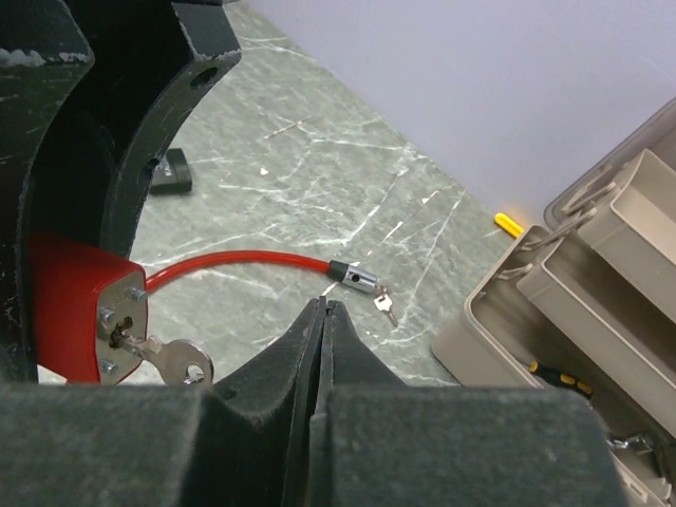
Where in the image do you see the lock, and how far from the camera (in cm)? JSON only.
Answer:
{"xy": [71, 306], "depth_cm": 10.4}

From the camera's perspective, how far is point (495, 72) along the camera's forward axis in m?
0.646

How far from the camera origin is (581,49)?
22.42 inches

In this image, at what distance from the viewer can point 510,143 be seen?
684 mm

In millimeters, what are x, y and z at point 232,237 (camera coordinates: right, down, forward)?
(-126, -20, 552)

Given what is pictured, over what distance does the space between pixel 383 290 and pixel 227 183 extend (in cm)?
24.4

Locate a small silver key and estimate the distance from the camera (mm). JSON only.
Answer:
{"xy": [382, 306], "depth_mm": 572}

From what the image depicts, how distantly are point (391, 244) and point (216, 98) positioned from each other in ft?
1.094

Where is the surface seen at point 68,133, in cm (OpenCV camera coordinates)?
(-6.5, -2.9, 10.9)

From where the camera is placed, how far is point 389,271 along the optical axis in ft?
1.997

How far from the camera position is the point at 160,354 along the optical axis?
113 mm

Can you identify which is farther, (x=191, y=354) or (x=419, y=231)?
(x=419, y=231)

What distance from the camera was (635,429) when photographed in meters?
0.543

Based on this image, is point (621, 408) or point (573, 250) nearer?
point (573, 250)

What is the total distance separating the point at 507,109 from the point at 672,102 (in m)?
0.206

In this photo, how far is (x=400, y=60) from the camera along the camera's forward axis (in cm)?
72.2

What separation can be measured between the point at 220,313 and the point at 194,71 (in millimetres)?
421

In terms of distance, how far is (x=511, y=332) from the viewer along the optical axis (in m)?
0.618

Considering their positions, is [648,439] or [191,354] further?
[648,439]
